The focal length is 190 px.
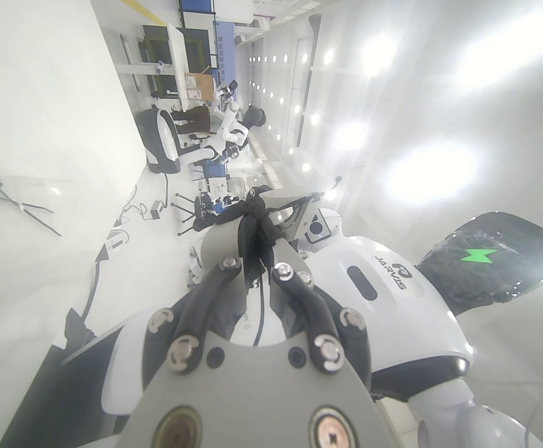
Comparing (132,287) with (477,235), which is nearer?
(477,235)

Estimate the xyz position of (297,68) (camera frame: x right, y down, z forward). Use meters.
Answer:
(0.985, -4.164, 5.125)

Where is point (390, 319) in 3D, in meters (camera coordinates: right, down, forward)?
(0.206, 0.155, 0.303)

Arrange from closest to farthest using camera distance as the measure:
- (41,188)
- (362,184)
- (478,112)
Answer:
(41,188) → (478,112) → (362,184)

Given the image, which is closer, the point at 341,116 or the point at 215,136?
the point at 215,136

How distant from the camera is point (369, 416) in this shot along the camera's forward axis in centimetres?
4.9

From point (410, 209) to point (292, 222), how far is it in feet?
13.931

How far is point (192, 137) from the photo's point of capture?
2.881 metres

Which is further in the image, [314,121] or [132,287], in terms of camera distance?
[314,121]

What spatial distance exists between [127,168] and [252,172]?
5.496 m

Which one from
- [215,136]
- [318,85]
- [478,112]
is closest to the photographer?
[215,136]

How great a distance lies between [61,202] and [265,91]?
7.299m

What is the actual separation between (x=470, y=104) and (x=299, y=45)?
13.881 ft

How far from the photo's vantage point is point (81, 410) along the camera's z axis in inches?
12.85

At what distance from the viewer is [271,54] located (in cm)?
576.5

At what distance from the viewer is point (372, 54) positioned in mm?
3506

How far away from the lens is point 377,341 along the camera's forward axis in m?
0.297

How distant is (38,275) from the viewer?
0.239 metres

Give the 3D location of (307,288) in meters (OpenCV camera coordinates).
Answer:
(0.020, 0.029, 0.083)

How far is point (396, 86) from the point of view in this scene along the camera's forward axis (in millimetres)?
3299

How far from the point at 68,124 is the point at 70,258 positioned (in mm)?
221

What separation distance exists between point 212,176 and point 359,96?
342.6 cm

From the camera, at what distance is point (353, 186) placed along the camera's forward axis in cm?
435.7
